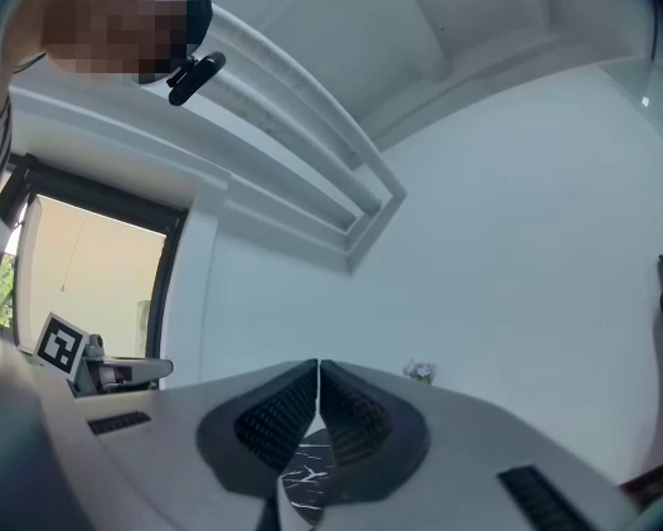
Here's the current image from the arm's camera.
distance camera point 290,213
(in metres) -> 1.053 metres
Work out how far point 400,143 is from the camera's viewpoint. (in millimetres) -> 1292 millimetres
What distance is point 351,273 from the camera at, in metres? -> 1.337 metres
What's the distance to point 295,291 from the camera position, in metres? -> 0.922 metres
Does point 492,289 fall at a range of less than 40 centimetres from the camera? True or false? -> false
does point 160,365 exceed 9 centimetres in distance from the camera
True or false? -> true
